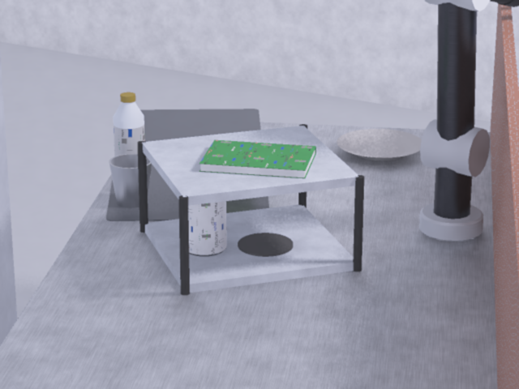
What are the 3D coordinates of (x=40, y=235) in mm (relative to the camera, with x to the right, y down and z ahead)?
(-614, 115, 4193)

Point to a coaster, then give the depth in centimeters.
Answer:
[265, 244], 255.7 centimeters

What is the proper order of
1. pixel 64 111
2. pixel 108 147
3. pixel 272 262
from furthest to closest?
pixel 64 111, pixel 108 147, pixel 272 262

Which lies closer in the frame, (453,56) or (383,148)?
(453,56)

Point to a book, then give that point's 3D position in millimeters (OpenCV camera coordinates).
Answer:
(258, 159), at (-2, -59, 2478)

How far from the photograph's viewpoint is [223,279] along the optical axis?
243.1 cm

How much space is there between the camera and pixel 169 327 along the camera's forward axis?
230.2 centimetres

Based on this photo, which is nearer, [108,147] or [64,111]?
[108,147]

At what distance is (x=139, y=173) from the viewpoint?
261.4cm

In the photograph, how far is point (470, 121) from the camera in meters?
2.564

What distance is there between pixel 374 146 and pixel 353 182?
64.0cm

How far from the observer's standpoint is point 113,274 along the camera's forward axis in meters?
2.487

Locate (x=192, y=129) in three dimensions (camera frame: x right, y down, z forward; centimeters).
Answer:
(-14.2, -13.9, 317.9)

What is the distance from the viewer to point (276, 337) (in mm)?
2272

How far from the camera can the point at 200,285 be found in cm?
242.2

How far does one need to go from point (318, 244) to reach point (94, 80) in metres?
3.136

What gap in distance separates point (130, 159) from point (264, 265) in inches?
17.14

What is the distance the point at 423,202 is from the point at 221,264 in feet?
1.611

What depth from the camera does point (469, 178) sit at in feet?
8.554
